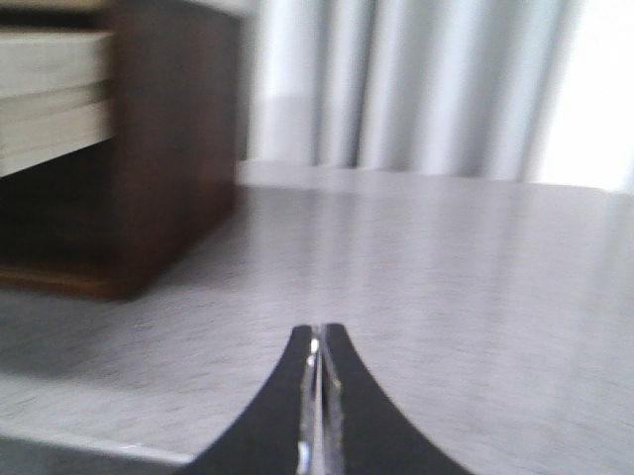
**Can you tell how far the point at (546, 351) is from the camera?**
31.5 cm

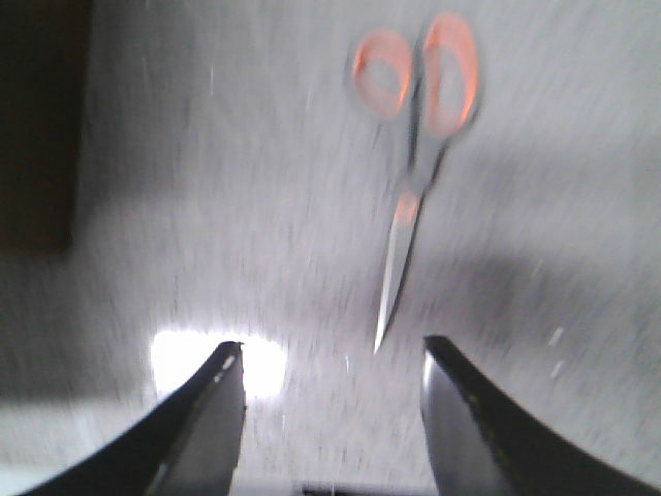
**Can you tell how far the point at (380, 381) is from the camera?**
28.4 cm

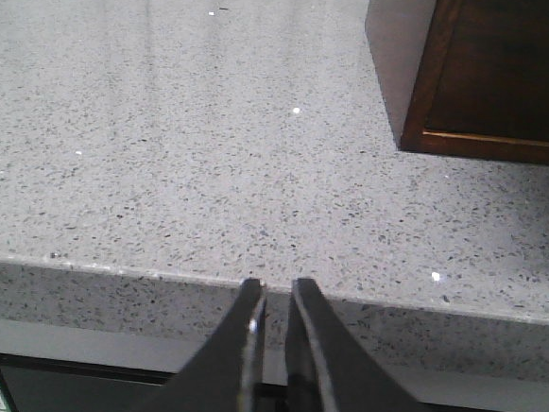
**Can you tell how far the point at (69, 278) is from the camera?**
18.9 cm

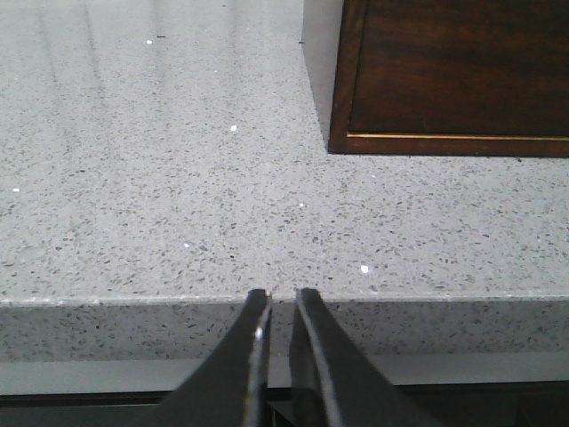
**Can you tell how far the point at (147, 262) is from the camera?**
19.5 cm

